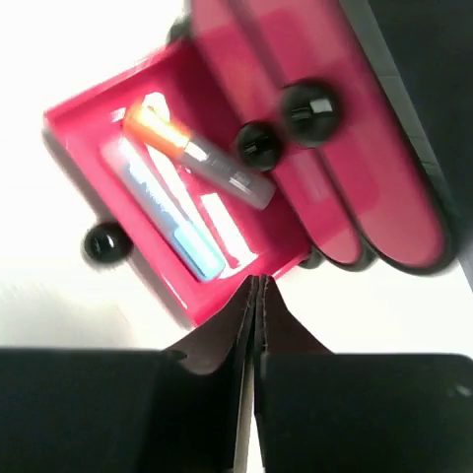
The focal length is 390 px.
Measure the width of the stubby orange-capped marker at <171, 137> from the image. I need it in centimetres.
About 2.3 cm.

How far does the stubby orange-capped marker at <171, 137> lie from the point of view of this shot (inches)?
10.5 in, roughly.

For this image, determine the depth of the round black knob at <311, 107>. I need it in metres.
Looks like 0.156 m.

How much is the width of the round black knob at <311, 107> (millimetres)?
Somewhere near 24 mm.

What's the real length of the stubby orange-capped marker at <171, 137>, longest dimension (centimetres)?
Approximately 11.7 cm.

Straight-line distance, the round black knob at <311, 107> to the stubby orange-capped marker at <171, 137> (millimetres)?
I'd say 142 mm.

